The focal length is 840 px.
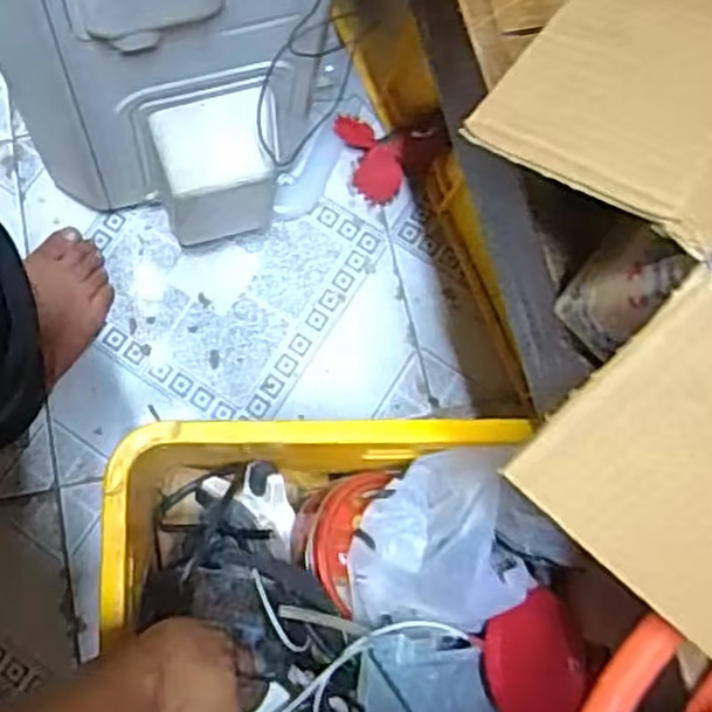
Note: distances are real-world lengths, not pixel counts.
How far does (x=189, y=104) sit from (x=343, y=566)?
1.329ft

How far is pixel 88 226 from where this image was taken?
898 mm

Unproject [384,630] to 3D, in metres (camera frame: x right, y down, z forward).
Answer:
(0.016, 0.197, 0.641)

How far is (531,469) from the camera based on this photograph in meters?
0.418

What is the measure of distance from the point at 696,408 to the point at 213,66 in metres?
0.448

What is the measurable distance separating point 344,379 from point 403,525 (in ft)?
0.827

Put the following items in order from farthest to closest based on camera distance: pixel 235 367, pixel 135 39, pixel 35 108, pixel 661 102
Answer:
1. pixel 235 367
2. pixel 35 108
3. pixel 135 39
4. pixel 661 102

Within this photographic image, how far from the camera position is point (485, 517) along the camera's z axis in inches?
25.52

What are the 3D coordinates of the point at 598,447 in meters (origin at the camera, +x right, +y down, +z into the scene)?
(0.107, 0.040, 0.412)

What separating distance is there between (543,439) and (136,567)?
14.71 inches

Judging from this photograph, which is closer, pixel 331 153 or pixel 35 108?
pixel 35 108

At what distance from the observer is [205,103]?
701mm

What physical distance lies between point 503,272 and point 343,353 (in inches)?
12.80

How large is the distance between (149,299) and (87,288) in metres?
0.071

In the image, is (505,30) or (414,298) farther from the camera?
(414,298)

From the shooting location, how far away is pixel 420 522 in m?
0.696

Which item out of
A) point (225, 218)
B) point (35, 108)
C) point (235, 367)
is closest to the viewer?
point (35, 108)

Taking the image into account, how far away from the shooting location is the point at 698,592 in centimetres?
42.6

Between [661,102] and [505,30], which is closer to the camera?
[661,102]

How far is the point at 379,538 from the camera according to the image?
0.696 m

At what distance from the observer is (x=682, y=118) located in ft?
1.315

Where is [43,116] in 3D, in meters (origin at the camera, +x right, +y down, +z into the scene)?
(-0.284, -0.218, 0.714)

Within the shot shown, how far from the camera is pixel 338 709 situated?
71.4 cm
